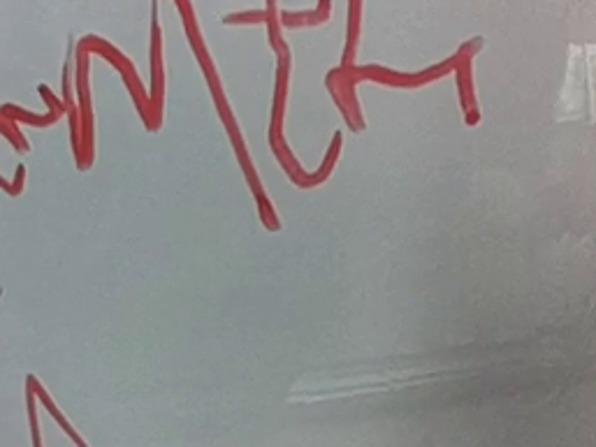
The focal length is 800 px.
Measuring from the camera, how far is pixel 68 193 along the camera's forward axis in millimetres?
136

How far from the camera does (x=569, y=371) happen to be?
139 mm

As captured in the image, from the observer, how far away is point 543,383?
0.142m

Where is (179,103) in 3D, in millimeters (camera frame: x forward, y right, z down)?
(125, -19, -19)

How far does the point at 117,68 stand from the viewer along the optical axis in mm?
124

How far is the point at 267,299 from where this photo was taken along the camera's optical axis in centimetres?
14.1

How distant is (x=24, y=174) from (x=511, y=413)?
10.0 centimetres

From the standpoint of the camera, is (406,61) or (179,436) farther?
(179,436)

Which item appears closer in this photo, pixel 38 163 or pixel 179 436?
pixel 38 163

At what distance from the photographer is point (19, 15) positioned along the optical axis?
0.121 m

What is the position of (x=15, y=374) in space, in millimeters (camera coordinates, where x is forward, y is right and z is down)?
(158, -59, 31)

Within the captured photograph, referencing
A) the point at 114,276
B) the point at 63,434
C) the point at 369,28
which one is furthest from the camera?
the point at 63,434

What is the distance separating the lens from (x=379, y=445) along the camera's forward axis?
0.154m

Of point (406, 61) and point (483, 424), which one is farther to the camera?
point (483, 424)

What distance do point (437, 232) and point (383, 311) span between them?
0.060 ft

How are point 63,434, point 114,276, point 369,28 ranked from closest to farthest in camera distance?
point 369,28 < point 114,276 < point 63,434

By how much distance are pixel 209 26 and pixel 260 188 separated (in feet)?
0.092

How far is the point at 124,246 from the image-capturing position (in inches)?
5.51

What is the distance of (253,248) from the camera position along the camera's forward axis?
0.447 ft

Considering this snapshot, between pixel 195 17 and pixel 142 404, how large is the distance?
80mm

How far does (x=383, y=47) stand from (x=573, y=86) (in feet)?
0.096

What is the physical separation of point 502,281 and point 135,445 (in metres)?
0.084

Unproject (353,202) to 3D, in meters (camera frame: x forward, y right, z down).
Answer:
(0.130, 0.009, -0.003)
